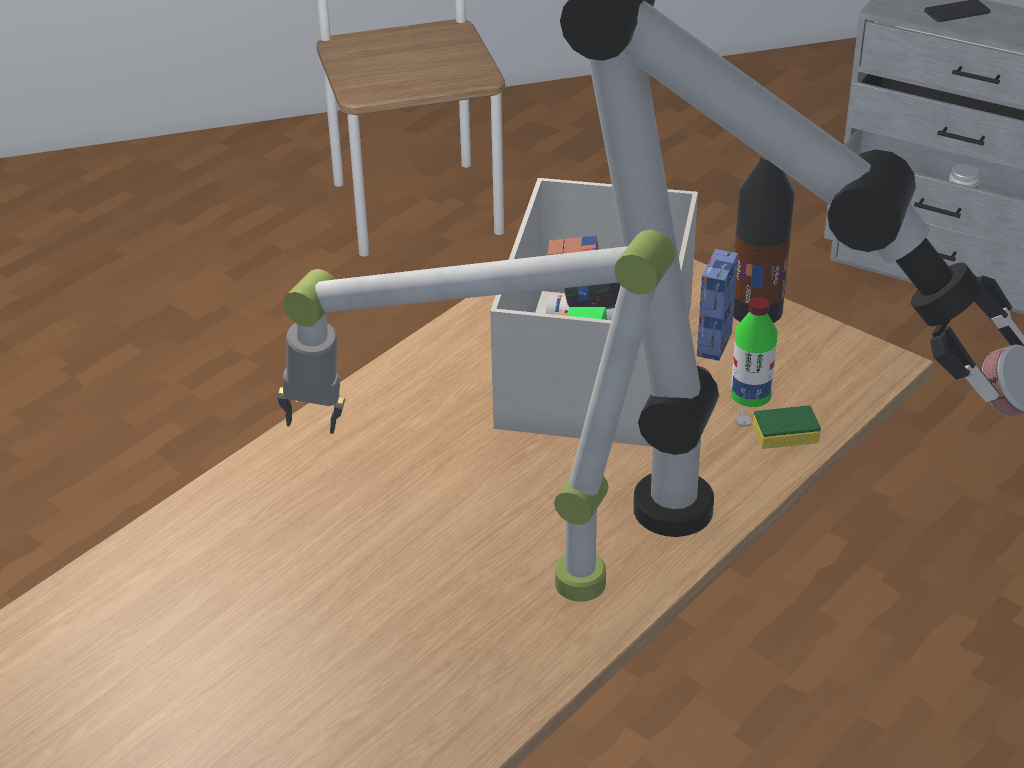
Operator: Looking at this photo, what's the depth of the bottle at (754, 356)? Roughly is fine.
Robot: 2.6 m
Operator: Camera distance of pixel (663, 384)? Roughly is fine.
Robot: 2.3 m
Operator: How far is pixel (498, 391) from me, looking through this camera? Roughly is fine.
Robot: 2.5 m
Operator: Need depth of the sponge at (786, 427) from the camera. Roughly is fine.
Robot: 2.5 m
Operator: From where the camera is, is pixel (504, 357) the more distant one compared to pixel (656, 157)? (Y/N)
Robot: Y
Operator: Which of the box at (717, 304) or pixel (765, 552) is the shorter distance from the camera?
Robot: the box at (717, 304)
Operator: If I'm looking through this camera, how far away is pixel (157, 239)? Roughly is fine.
Robot: 4.7 m
Operator: Tell me how far it is between pixel (504, 357) and the box at (717, 304). Roughly is fine.
Robot: 0.4 m
